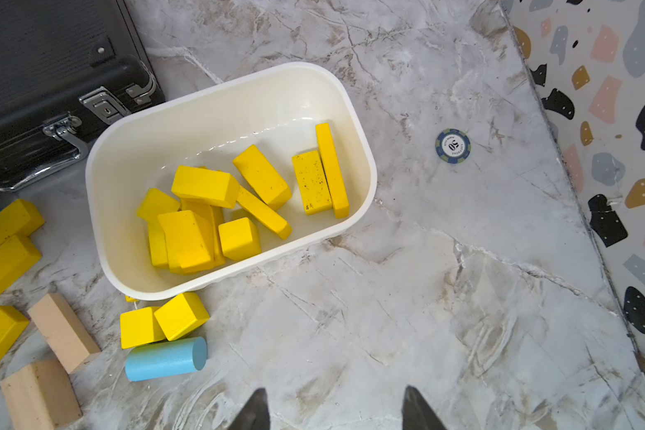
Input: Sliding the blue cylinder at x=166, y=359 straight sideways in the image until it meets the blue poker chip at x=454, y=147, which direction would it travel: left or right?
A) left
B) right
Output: B
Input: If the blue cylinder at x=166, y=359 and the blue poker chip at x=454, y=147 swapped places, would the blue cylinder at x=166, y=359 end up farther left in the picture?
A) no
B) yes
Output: A
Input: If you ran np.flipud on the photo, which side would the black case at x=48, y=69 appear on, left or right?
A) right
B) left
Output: B
